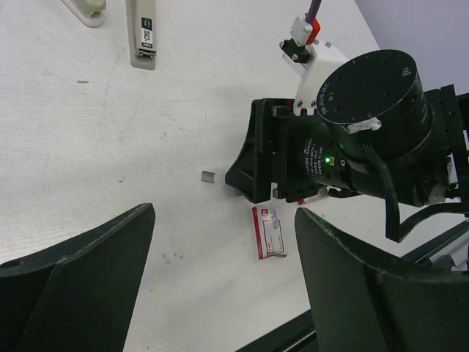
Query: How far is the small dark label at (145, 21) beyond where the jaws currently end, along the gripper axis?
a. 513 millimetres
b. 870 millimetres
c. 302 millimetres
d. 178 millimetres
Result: c. 302 millimetres
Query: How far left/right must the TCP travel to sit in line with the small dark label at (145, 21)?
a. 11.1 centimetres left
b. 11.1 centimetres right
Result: a. 11.1 centimetres left
